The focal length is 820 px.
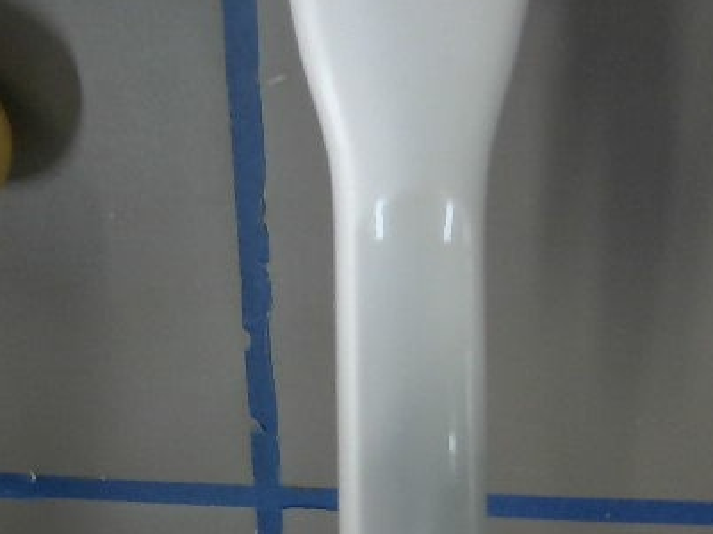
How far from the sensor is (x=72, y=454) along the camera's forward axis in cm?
29.6

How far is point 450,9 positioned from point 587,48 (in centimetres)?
12.3

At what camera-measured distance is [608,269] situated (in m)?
0.25

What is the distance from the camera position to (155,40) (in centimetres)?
23.8

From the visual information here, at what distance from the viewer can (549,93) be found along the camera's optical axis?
0.23m

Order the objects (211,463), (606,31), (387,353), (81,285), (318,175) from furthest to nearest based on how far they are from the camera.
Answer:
(211,463) > (81,285) > (318,175) > (606,31) > (387,353)

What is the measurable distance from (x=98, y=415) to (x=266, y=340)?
6.9 cm

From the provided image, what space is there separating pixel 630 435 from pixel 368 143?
0.19 meters

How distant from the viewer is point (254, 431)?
0.28 m

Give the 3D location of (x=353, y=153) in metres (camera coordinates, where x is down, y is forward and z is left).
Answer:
(-0.017, 0.122, 0.000)

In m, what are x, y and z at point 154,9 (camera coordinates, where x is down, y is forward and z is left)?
(-0.073, 0.235, 0.057)

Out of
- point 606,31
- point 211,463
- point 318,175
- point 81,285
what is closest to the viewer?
point 606,31

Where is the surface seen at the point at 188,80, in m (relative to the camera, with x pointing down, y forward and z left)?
(-0.054, 0.242, 0.049)

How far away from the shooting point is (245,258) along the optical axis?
26.1 centimetres

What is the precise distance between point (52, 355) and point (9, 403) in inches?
1.08

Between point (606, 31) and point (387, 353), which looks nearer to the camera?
point (387, 353)

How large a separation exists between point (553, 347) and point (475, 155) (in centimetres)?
15.3

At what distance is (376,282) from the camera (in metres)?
0.12

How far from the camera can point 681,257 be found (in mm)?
249

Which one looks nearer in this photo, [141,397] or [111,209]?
[111,209]

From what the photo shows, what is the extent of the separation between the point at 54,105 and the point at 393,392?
17.1 centimetres

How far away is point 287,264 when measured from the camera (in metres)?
0.26

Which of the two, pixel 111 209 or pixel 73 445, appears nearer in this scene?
pixel 111 209
